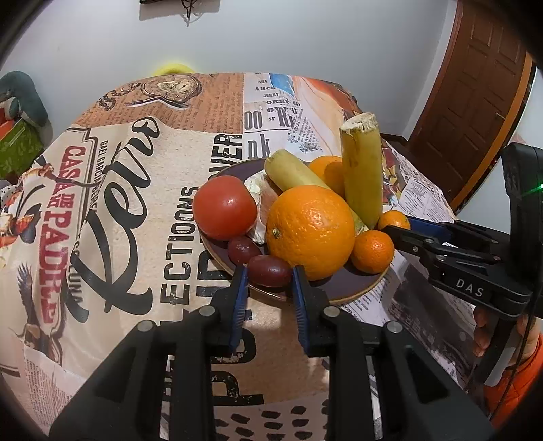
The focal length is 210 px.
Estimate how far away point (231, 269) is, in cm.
13.4
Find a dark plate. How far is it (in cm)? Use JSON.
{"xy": [353, 287], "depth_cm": 14.3}
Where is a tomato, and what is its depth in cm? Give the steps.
Location: (225, 207)
Edge pixels: (209, 180), (237, 236)
Size in the image = √((237 − 209)² + (236 − 180)²) = 63 px
Actual size ≈ 4.4 cm
Distance = focal length × actual size / size in the image = 210 × 4.4 / 63 = 14.7 cm
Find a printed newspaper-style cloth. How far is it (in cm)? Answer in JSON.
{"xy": [136, 204], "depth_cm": 18.3}
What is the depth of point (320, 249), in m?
0.120
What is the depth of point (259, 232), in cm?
16.9
